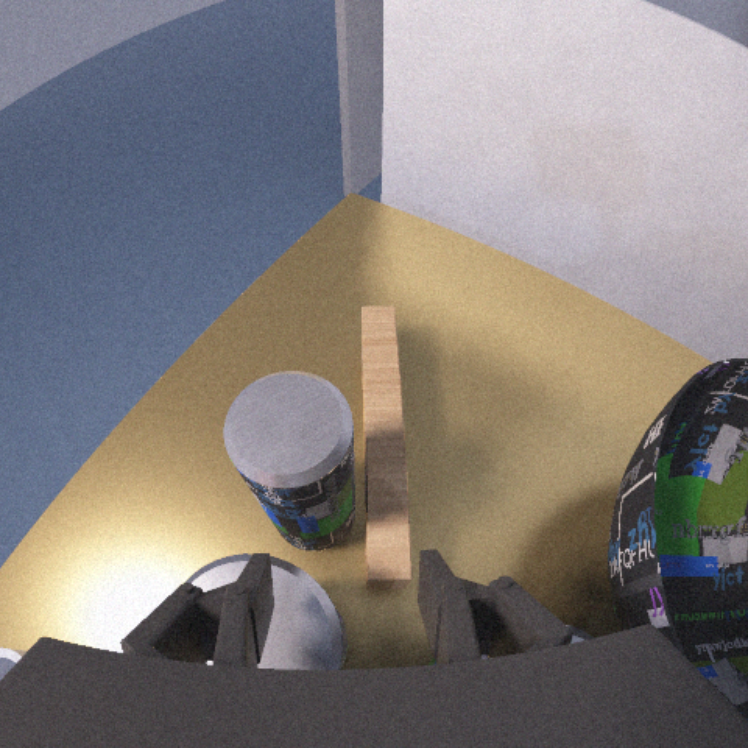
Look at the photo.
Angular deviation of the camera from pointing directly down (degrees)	33
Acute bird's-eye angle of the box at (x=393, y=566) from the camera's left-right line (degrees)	88
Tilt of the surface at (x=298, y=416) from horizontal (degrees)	0
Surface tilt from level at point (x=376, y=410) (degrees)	0
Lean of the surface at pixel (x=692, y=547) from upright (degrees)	90
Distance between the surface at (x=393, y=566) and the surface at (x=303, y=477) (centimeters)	9.6
